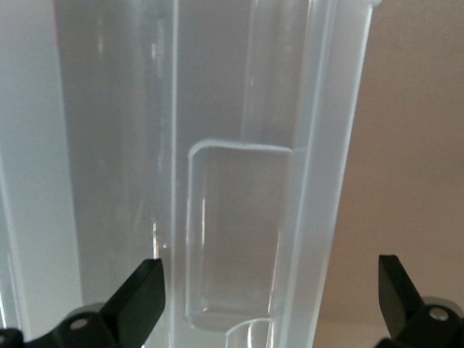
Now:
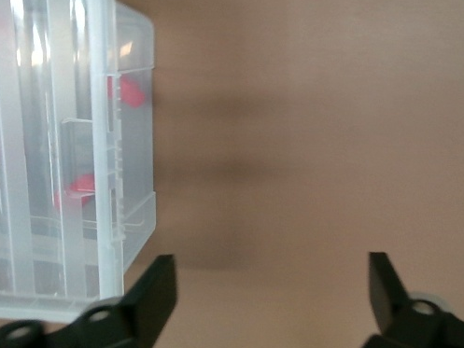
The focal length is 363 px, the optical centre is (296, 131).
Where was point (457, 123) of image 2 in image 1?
out of view
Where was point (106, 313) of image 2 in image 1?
on the gripper
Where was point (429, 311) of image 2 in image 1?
on the gripper
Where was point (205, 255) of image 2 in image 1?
hidden
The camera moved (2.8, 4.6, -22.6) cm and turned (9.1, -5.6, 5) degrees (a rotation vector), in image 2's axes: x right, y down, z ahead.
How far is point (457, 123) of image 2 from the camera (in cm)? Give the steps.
In image 1: out of view, so can't triangulate
Depth ≈ 51.0 cm
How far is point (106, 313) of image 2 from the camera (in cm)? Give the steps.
In image 1: it moves with the camera, so can't triangulate
Depth ≈ 10.8 cm
